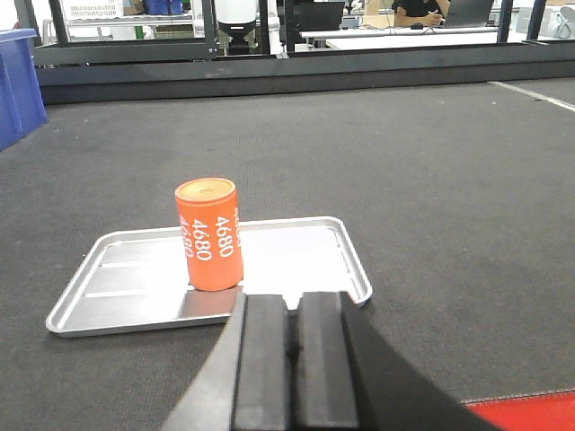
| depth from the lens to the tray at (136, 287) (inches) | 14 |
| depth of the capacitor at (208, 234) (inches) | 13 |
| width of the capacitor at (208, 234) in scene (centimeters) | 4 |
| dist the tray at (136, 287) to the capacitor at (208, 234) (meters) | 0.08 |
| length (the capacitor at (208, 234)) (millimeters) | 91 |
